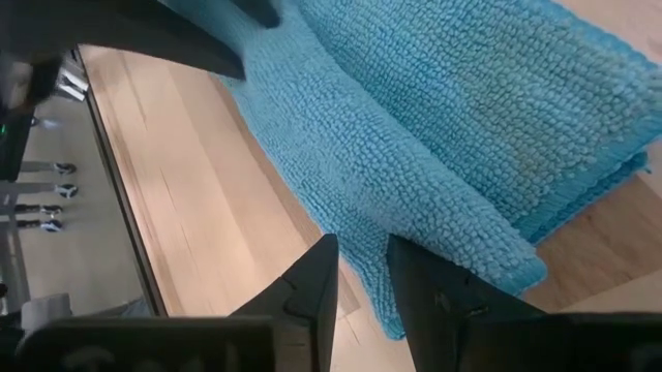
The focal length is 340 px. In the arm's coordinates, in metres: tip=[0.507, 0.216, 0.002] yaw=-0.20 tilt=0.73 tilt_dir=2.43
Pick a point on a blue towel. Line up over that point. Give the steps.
Blue towel: pixel (451, 117)
Where the gripper would land: (364, 244)
Offset right in the picture ≈ 0.024 m
Offset up in the picture ≈ 0.041 m
Picture right, in the arm's axes = (cos(yaw), sin(yaw)) = (cos(-0.20), sin(-0.20)) = (0.980, -0.199)
Picture up, in the arm's axes = (-sin(yaw), cos(yaw)) = (0.199, 0.980)
Move = offset right × picture right + offset up × picture up = 0.024 × (0.980, -0.199) + 0.041 × (0.199, 0.980) = (0.032, 0.035) m
New position = tip + move = (0.507, 0.216) + (0.032, 0.035) = (0.539, 0.251) m
Length of the move = √(0.032² + 0.035²) = 0.047 m
Already lined up (within 0.02 m)? 0.047 ≥ 0.02, so no
